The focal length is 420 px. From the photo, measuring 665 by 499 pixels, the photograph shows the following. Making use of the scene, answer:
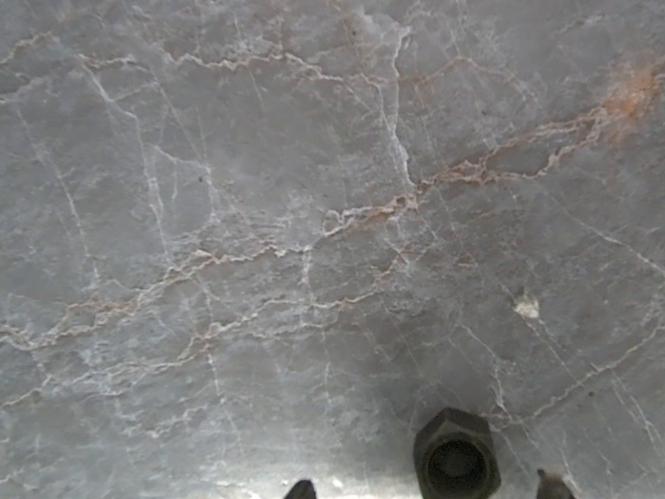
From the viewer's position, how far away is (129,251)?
0.444 feet

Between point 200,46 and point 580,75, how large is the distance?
103 mm

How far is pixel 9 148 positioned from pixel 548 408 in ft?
0.54

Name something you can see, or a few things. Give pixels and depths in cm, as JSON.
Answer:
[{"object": "black nut", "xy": [456, 462], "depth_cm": 10.7}]

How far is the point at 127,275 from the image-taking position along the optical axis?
5.34 inches

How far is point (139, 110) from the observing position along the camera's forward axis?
13.4 cm

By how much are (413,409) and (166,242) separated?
0.268 feet

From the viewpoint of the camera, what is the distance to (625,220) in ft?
0.33

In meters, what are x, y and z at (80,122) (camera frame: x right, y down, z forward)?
(-0.067, -0.033, 0.138)

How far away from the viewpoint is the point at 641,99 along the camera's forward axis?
9.8cm

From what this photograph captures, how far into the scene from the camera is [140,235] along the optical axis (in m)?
0.13

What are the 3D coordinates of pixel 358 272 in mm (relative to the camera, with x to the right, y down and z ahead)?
(8, 6, 119)

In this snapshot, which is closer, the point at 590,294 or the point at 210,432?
the point at 590,294

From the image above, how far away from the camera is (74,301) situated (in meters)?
0.14

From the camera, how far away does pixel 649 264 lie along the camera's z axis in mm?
98

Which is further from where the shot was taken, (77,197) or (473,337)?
(77,197)

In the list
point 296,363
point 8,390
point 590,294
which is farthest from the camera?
point 8,390

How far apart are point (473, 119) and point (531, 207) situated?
0.03 metres
